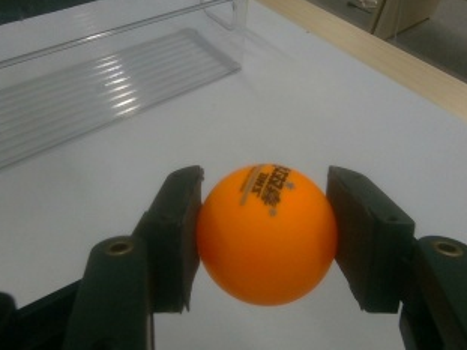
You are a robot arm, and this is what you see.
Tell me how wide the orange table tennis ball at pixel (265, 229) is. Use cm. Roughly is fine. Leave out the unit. 3
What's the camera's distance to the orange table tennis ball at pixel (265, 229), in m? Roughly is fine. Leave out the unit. 0.07
